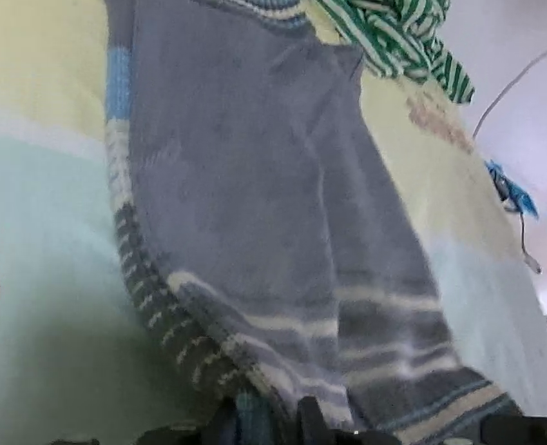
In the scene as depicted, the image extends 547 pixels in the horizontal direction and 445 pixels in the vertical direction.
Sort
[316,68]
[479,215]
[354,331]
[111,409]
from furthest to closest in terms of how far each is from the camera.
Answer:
[479,215]
[316,68]
[354,331]
[111,409]

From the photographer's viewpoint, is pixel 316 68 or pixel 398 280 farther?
pixel 316 68

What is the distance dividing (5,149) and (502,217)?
532 mm

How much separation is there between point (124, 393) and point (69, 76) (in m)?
0.191

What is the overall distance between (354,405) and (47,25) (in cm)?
30.4

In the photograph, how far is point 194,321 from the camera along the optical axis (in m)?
0.163

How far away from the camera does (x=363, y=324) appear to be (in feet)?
0.849

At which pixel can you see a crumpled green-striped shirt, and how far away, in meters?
(397,23), 0.563 meters

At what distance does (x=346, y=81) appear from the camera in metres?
0.431

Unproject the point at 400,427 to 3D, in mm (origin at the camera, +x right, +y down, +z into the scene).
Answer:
(65, 103, 224)

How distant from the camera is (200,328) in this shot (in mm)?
160

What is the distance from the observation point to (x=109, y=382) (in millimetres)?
180

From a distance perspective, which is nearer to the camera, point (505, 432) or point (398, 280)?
point (505, 432)

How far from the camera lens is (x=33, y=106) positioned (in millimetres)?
238

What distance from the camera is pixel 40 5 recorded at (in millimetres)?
288

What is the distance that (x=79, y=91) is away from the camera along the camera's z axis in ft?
0.865

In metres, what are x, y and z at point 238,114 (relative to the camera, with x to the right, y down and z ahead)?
(-0.022, -0.070, 0.306)

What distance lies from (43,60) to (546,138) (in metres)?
1.228

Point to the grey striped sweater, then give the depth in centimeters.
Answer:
[268, 197], 27.5 centimeters
